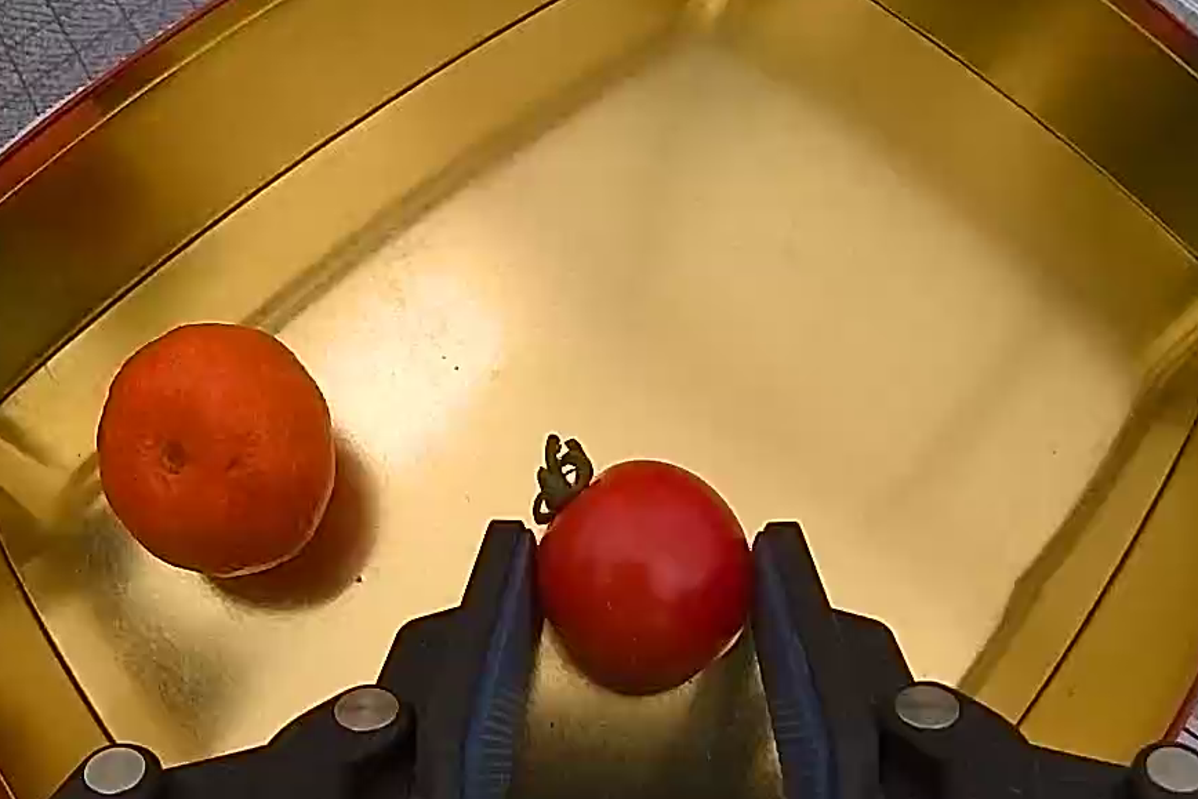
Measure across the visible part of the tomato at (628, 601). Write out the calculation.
Actual span ≈ 3.2 cm
Edge pixels: (607, 687), (663, 462)
Span in pixels = √((663 - 607)² + (687 - 462)²) = 232 px
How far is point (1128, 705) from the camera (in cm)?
9.4
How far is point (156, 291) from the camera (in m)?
0.151
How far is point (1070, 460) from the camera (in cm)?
15.1
